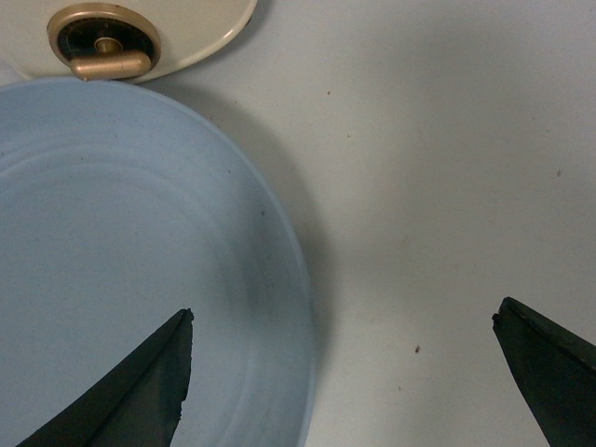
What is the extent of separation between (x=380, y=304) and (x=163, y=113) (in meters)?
0.12

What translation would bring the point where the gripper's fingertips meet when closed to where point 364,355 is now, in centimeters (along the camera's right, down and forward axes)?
(2.1, 3.2, 5.9)

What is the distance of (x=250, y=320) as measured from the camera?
6.24 inches

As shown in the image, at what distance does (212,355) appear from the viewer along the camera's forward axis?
160mm

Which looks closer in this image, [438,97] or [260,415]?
[260,415]

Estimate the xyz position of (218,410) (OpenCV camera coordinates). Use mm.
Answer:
(-34, 77, 156)

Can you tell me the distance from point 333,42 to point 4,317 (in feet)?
0.68

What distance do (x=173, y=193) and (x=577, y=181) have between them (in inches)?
7.20

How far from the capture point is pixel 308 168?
174 mm

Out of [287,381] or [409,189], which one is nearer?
[287,381]

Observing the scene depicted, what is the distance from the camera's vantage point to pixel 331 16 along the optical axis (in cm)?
18.8

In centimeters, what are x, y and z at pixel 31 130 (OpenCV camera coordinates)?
(-12.5, -4.6, 17.2)

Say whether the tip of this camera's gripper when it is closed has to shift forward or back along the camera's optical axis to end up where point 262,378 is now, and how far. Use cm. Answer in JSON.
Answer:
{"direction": "forward", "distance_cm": 5.2}

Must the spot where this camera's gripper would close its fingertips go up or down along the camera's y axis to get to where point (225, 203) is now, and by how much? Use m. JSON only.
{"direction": "up", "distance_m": 0.033}

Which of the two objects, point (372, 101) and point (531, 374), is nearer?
point (531, 374)

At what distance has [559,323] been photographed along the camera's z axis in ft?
0.51

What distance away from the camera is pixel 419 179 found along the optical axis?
170 mm

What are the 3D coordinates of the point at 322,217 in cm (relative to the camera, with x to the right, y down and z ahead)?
(1.1, -0.5, 17.0)

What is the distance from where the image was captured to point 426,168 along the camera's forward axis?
171 millimetres

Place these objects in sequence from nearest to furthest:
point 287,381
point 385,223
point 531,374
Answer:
point 531,374, point 287,381, point 385,223

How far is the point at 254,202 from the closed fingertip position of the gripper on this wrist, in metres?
0.06

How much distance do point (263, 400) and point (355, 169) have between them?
0.11 meters

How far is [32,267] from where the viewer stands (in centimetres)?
17.4

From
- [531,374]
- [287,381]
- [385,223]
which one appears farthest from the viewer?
[385,223]

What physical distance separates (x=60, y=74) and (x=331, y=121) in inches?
4.86

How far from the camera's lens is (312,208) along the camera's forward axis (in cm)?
17.0

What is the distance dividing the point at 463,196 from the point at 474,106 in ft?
0.14
